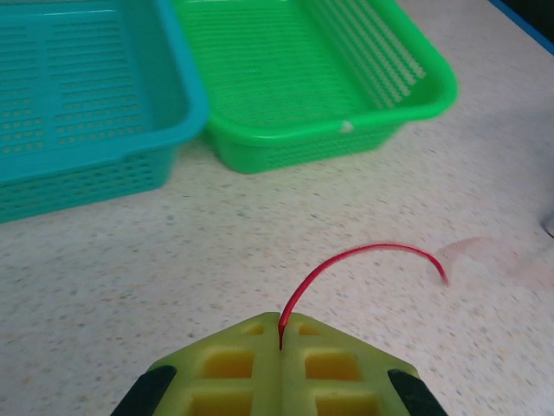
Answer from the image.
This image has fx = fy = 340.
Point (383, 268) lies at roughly 31.5 centimeters from the camera.
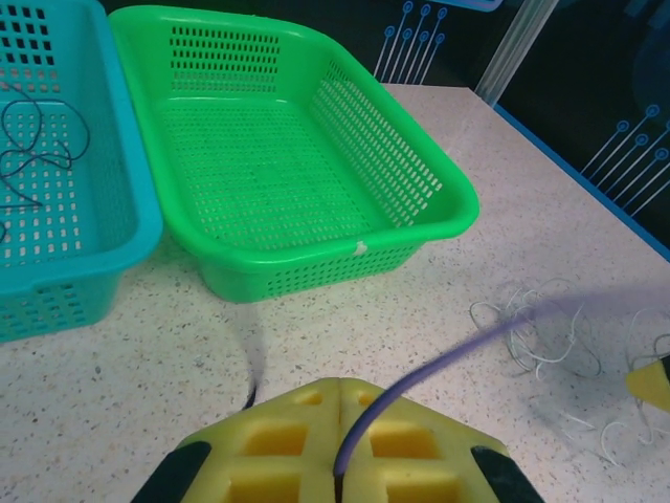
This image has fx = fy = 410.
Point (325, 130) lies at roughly 51.4 centimeters from the camera.
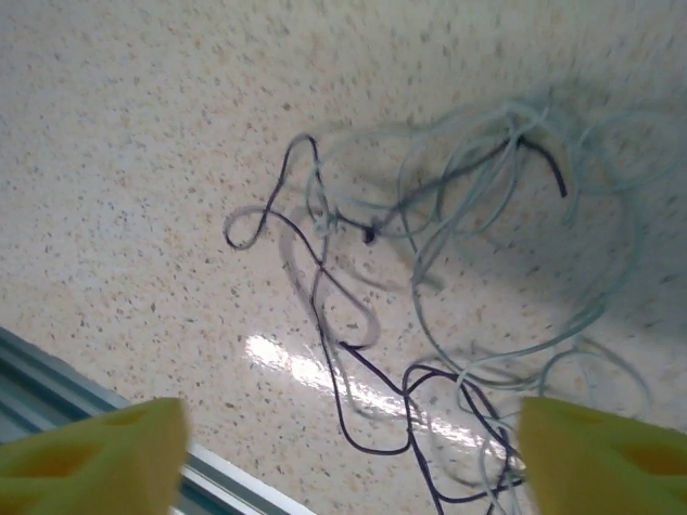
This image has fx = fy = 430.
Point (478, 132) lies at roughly 17.3 centimeters from the camera.
